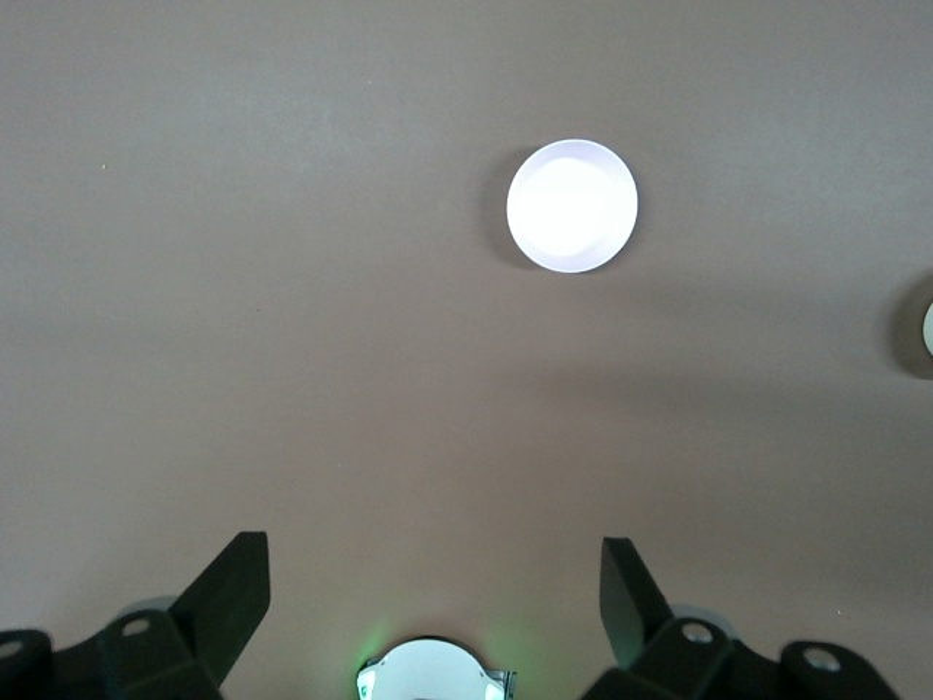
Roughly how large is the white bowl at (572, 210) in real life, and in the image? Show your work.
True size ≈ 12.4 cm
Edges: (572, 140), (572, 271)
Apparent size = 271 − 140 = 131 px
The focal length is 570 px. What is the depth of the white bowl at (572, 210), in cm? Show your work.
Depth = focal length × true size / apparent size = 570 × 12.4 / 131 = 54.0 cm
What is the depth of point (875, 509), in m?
0.628
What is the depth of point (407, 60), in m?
0.535
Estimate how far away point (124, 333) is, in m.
0.618
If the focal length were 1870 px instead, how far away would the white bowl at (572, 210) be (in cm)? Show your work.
Depth = focal length × true size / apparent size = 1870 × 12.4 / 131 = 177.0 cm
